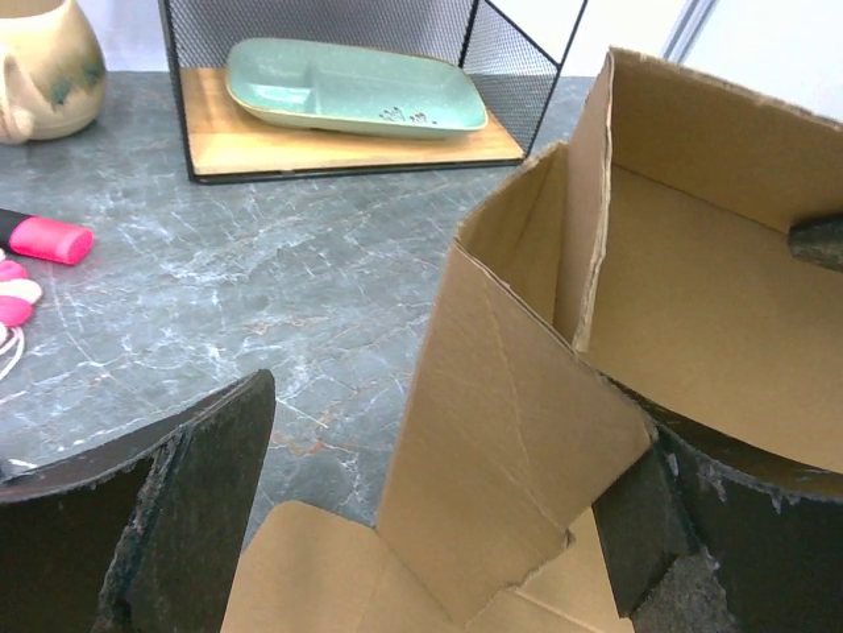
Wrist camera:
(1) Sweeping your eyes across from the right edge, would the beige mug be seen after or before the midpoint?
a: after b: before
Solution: a
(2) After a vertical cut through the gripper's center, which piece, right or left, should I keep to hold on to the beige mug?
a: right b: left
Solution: b
